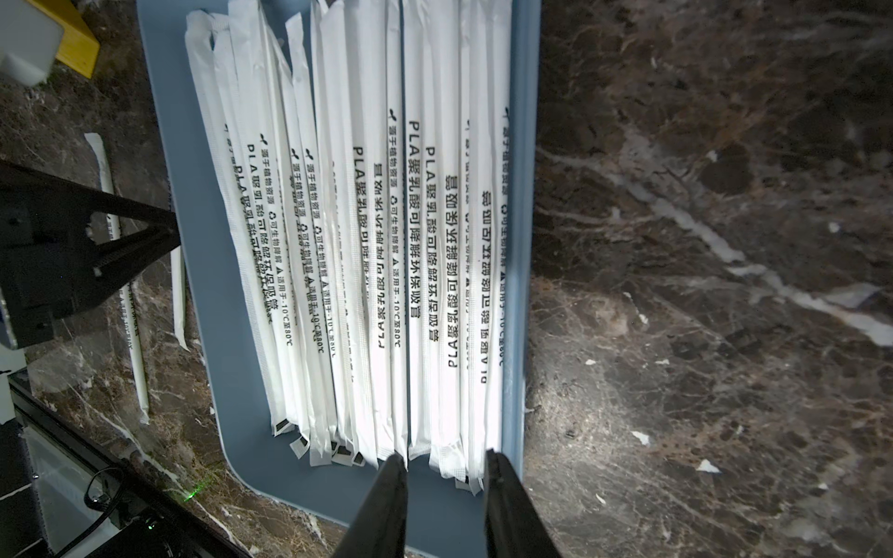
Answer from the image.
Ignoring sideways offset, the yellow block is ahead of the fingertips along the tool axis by 20.6 centimeters.
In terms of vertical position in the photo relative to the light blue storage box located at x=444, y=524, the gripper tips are further up.
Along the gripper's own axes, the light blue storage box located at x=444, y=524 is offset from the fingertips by 0.1 centimeters right, 9.5 centimeters down and 3.5 centimeters forward.
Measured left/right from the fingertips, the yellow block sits 26.1 centimeters left.
